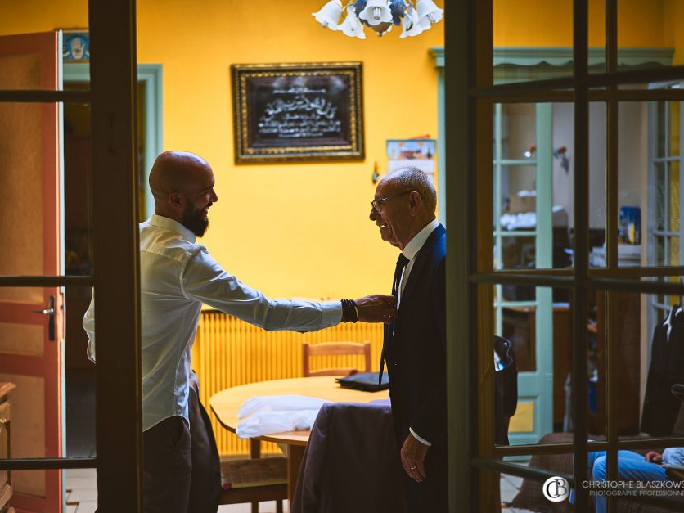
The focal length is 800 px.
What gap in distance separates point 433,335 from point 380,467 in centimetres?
60

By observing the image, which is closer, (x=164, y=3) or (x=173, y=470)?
(x=173, y=470)

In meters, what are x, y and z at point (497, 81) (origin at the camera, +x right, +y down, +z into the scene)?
(0.35, -0.39, 1.79)

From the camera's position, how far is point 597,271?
1.81 m

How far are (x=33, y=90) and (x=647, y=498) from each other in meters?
1.57

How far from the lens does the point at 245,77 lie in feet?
16.8

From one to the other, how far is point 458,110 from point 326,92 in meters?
3.46

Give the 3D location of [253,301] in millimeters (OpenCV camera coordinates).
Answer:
(-269, 137, 2423)

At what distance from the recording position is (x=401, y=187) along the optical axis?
256 centimetres

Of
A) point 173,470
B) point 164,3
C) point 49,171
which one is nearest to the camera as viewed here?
point 49,171

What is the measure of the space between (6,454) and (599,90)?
5.12 ft

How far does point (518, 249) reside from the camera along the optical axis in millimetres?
2786

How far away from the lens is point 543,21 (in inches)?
70.9

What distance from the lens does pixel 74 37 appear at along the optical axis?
172cm

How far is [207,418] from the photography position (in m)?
2.90

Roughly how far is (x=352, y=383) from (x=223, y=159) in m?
2.13

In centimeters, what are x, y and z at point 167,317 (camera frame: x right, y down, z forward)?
(-53, 18, 240)

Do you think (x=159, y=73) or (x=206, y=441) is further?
(x=159, y=73)

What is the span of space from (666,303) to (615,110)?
46 centimetres

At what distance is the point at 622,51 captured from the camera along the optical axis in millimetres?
1766

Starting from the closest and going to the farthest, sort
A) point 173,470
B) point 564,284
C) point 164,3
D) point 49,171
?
point 564,284
point 49,171
point 173,470
point 164,3

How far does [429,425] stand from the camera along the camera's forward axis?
7.14 ft
